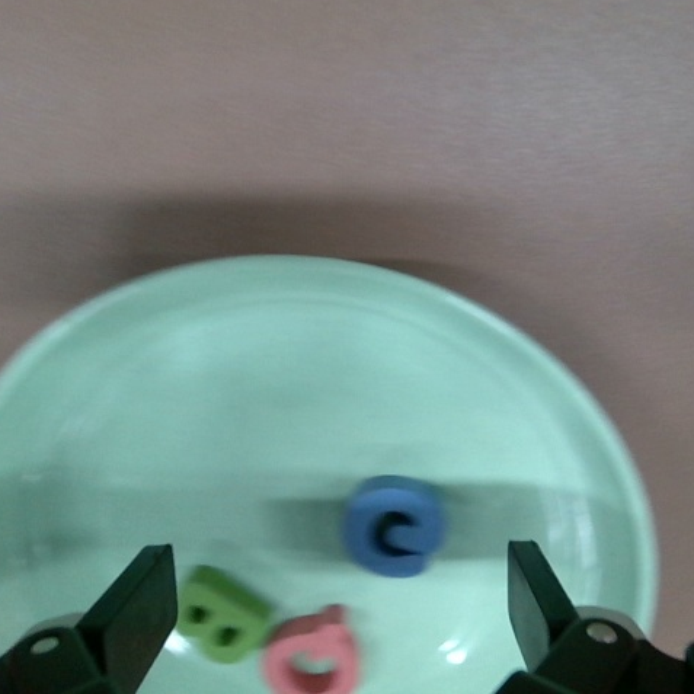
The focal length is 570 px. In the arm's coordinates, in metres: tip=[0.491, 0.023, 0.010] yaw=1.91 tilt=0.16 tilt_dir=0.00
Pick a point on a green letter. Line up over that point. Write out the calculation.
Green letter: pixel (221, 613)
Going straight down, the gripper lands at: (343, 541)
Error right in the image: about -0.039 m
Error up in the image: about -0.027 m
Image right, in the arm's axes = (cos(yaw), sin(yaw)) = (cos(1.91), sin(1.91)) = (-0.333, 0.943)
Image up, in the arm's axes = (-sin(yaw), cos(yaw)) = (-0.943, -0.333)
Move = error right * image right + error up * image up = -0.039 * (-0.333, 0.943) + (-0.027) * (-0.943, -0.333) = (0.038, -0.028) m
Goal = tip + move = (0.491, 0.023) + (0.038, -0.028) = (0.529, -0.005) m
Length of the move = sqrt(0.038^2 + (-0.028)^2) = 0.047 m
Lined up before the move (within 0.02 m)? 0.047 >= 0.02, so no
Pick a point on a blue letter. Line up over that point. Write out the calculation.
Blue letter: pixel (393, 524)
Going straight down, the gripper lands at: (343, 541)
Error right in the image: about 0.016 m
Error up in the image: about 0.005 m
Image right, in the arm's axes = (cos(yaw), sin(yaw)) = (cos(1.91), sin(1.91)) = (-0.333, 0.943)
Image up, in the arm's axes = (-sin(yaw), cos(yaw)) = (-0.943, -0.333)
Move = error right * image right + error up * image up = 0.016 * (-0.333, 0.943) + 0.005 * (-0.943, -0.333) = (-0.010, 0.013) m
Goal = tip + move = (0.491, 0.023) + (-0.010, 0.013) = (0.481, 0.036) m
Length of the move = sqrt((-0.010)^2 + 0.013^2) = 0.016 m
Lined up before the move (within 0.02 m)? 0.016 < 0.02, so yes
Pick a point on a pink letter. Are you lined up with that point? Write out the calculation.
Pink letter: pixel (313, 651)
Going straight down, the gripper lands at: (343, 541)
Error right in the image: about -0.011 m
Error up in the image: about -0.043 m
Image right, in the arm's axes = (cos(yaw), sin(yaw)) = (cos(1.91), sin(1.91)) = (-0.333, 0.943)
Image up, in the arm's axes = (-sin(yaw), cos(yaw)) = (-0.943, -0.333)
Move = error right * image right + error up * image up = -0.011 * (-0.333, 0.943) + (-0.043) * (-0.943, -0.333) = (0.044, 0.004) m
Goal = tip + move = (0.491, 0.023) + (0.044, 0.004) = (0.535, 0.027) m
Length of the move = sqrt(0.044^2 + 0.004^2) = 0.044 m
Lined up (within 0.02 m)? 0.044 >= 0.02, so no
